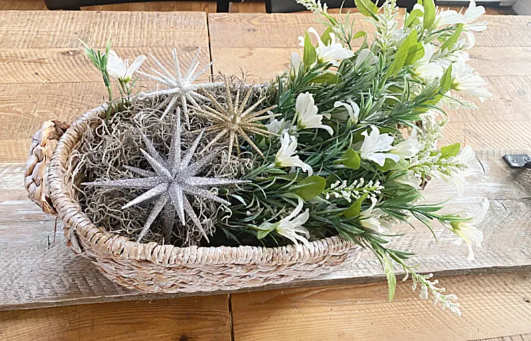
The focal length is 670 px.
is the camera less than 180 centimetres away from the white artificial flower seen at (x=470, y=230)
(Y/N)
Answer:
Y
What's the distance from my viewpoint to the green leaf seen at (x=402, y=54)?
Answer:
73.7 centimetres
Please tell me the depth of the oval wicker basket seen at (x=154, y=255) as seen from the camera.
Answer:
69.4 centimetres
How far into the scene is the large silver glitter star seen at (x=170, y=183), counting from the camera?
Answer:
73.4 centimetres
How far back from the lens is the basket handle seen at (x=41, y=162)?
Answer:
71.4 centimetres
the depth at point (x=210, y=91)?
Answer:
86.0 centimetres
